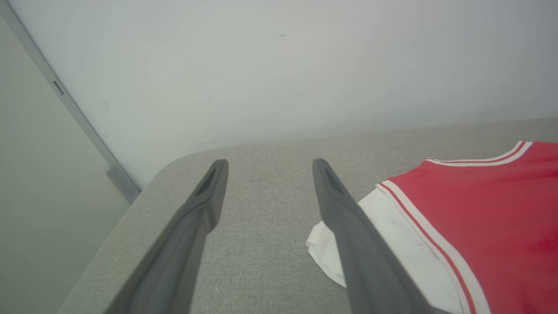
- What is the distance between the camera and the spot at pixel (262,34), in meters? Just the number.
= 0.458
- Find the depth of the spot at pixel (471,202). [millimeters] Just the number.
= 224
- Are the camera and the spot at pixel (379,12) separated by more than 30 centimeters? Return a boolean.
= True
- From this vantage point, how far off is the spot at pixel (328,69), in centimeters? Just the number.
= 48.8
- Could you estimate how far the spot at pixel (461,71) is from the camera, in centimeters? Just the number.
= 46.0
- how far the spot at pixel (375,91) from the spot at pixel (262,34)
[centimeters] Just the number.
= 29.2
